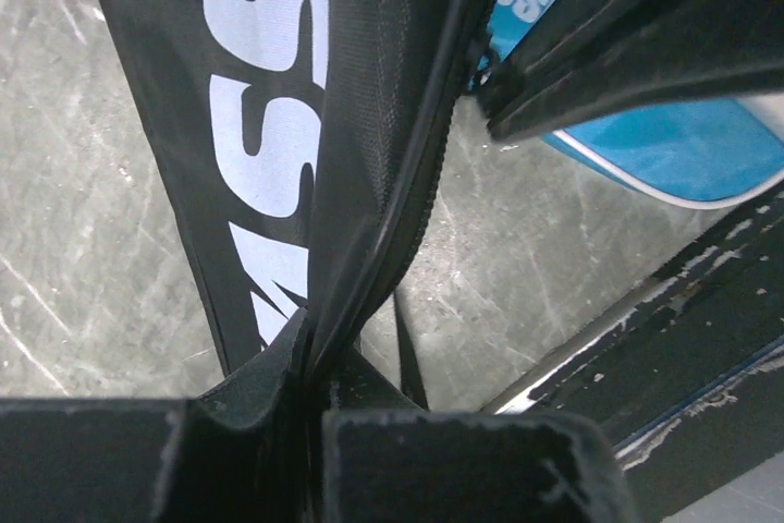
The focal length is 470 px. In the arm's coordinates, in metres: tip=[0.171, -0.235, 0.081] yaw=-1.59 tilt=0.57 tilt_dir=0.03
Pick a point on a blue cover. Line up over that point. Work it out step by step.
Blue cover: pixel (698, 149)
Going straight down, the gripper lands at: (331, 253)
Offset right in the image ≈ 0.136 m
Offset up in the image ≈ 0.052 m
Image right, in the arm's axes = (cos(yaw), sin(yaw)) = (cos(-1.59), sin(-1.59)) = (-0.019, -1.000)
Image up, in the arm's axes = (-sin(yaw), cos(yaw)) = (1.000, -0.019)
Move = offset right × image right + offset up × image up = 0.136 × (-0.019, -1.000) + 0.052 × (1.000, -0.019) = (0.049, -0.137) m
New position = tip + move = (0.171, -0.235) + (0.049, -0.137) = (0.220, -0.372) m
Distance to move = √(0.049² + (-0.137)²) = 0.145 m
Lined up to begin with (within 0.02 m)? 0.145 ≥ 0.02, so no
